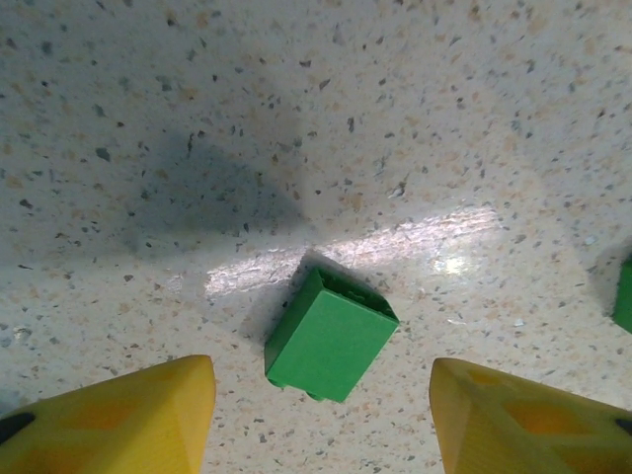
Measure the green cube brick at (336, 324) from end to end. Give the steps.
Actual size: about 4.2 cm
Edges: (297, 387), (362, 286)
Apparent size = sqrt((362 - 297)^2 + (387 - 286)^2) = 120 px
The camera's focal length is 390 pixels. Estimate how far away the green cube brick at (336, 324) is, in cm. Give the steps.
Distance from the camera = focal length * actual size / apparent size = 390 * 4.2 / 120 = 13.7 cm
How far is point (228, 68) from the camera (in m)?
0.106
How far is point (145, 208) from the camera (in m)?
0.117
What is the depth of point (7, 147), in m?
0.106
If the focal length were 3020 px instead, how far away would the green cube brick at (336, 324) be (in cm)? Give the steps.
Distance from the camera = focal length * actual size / apparent size = 3020 * 4.2 / 120 = 105.7 cm
